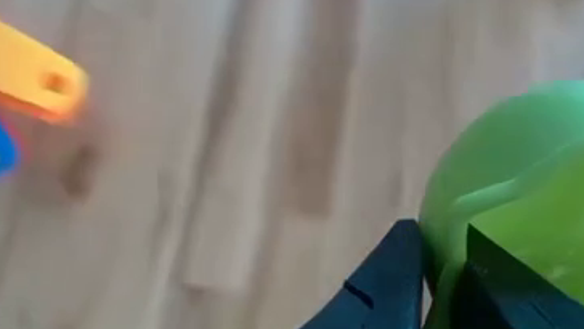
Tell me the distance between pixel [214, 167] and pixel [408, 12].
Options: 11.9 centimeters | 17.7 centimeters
17.7 centimeters

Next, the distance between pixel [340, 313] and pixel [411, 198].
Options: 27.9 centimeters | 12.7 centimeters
27.9 centimeters

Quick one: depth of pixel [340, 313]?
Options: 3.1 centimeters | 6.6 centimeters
6.6 centimeters

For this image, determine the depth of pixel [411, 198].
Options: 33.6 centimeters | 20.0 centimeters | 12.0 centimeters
33.6 centimeters

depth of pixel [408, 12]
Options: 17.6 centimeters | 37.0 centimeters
37.0 centimeters

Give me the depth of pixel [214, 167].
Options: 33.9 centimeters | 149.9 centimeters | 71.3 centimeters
33.9 centimeters

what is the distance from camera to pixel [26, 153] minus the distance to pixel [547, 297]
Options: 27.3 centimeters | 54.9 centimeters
27.3 centimeters

